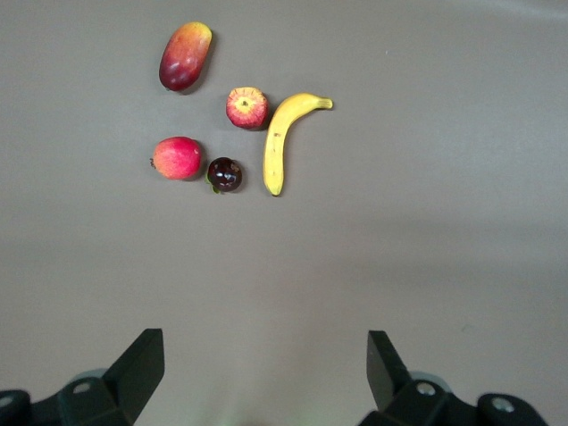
Query: depth from camera for the banana at 280,137
Reply in plain English.
Result: Somewhere near 59.0 centimetres.
Query: depth from camera for the spot at 1,173
Reply in plain English.
Result: Somewhere near 66.4 centimetres.
Query: depth from camera for the apple at 246,107
Reply in plain English.
Result: Somewhere near 56.3 centimetres.
Query: depth from camera for the spot at 414,70
Reply in plain English.
Result: Somewhere near 59.7 centimetres.
Query: depth from camera for the spot at 375,196
Reply in plain English.
Result: Somewhere near 62.9 centimetres.
Query: depth from camera for the spot at 221,403
Reply in plain English.
Result: Somewhere near 70.1 centimetres.
Query: Taking depth into account, what's the distance between the banana at 280,137 and the spot at 509,108? Reply in plain English.
Result: I get 40.1 centimetres.
Query: How far away from the viewer does the spot at 535,322 sit? Reply in plain English.
Result: I'd say 64.1 centimetres.
